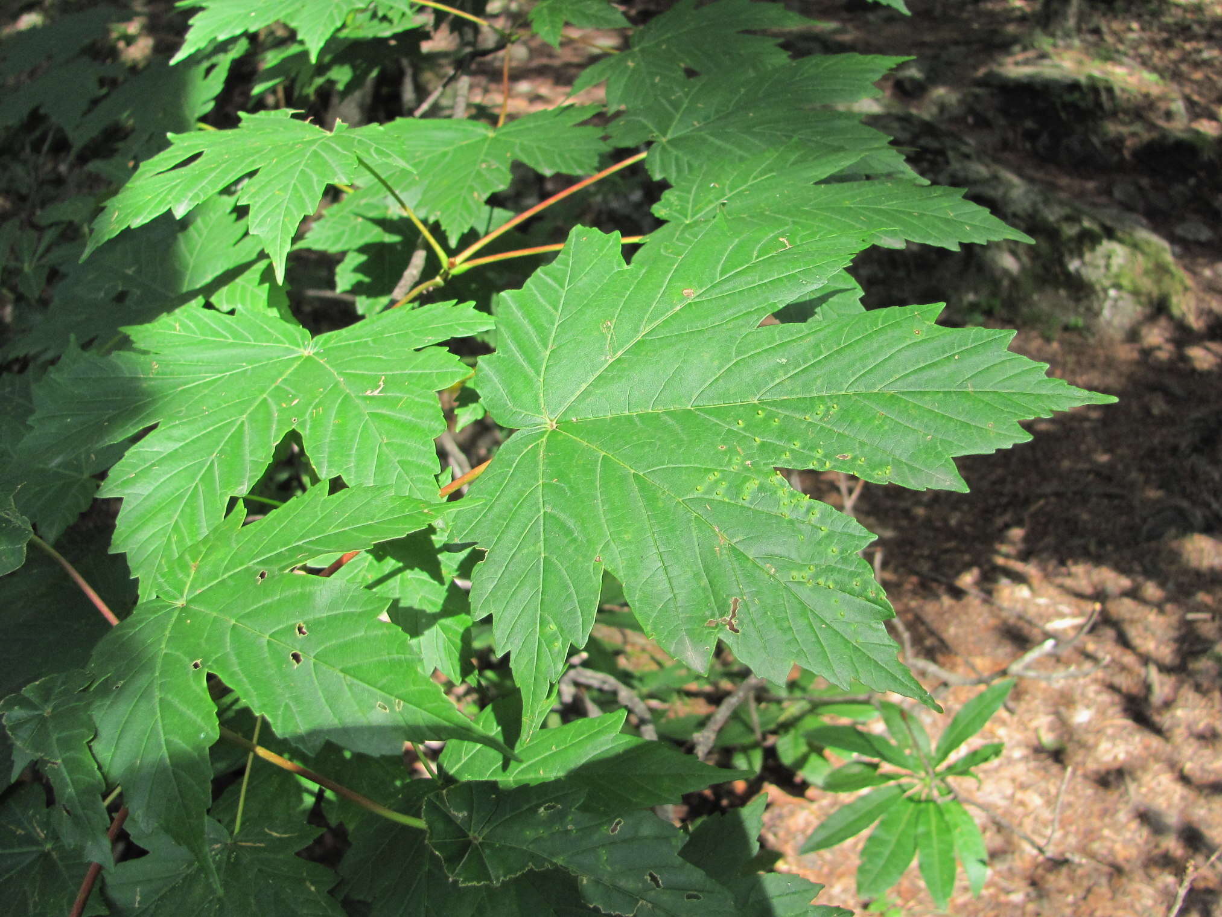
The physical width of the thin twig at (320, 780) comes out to 0.2 cm.
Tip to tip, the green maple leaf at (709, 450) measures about 17.5 cm.
